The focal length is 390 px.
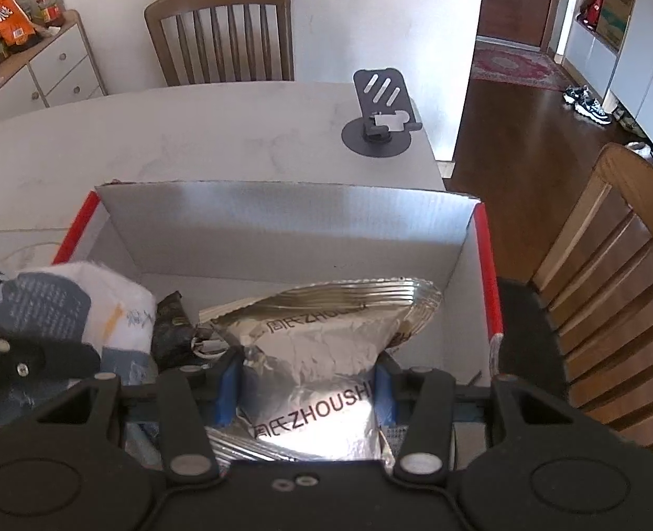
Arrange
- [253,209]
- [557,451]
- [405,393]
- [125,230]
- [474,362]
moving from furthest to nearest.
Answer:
[125,230] → [253,209] → [474,362] → [405,393] → [557,451]

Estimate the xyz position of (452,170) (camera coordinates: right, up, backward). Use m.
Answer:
(0.512, 0.382, -1.497)

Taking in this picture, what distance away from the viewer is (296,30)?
1.04 meters

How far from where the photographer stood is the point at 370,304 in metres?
0.14

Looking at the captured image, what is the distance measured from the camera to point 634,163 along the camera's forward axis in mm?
410

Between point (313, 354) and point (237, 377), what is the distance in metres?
0.03

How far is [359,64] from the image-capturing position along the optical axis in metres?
1.13

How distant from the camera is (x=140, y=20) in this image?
980 mm

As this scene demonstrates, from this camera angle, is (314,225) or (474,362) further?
(314,225)

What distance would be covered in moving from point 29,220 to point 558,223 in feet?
5.35

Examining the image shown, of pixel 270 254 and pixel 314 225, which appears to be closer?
pixel 314 225

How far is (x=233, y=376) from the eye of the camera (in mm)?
116

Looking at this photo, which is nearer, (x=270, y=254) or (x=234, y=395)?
(x=234, y=395)

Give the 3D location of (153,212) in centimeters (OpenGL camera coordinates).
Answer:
(-12.9, 4.0, -27.3)

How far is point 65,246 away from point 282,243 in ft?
0.53

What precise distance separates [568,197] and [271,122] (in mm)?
1492

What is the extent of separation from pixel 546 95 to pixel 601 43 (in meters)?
0.57

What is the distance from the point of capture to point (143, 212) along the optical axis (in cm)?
27.2

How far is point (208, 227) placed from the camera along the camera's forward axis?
0.928 feet

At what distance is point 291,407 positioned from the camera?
120 millimetres

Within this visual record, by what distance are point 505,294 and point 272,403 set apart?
672mm

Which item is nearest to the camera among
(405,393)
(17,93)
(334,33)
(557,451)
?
(557,451)

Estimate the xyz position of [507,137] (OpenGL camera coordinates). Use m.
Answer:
(0.873, 0.611, -1.672)
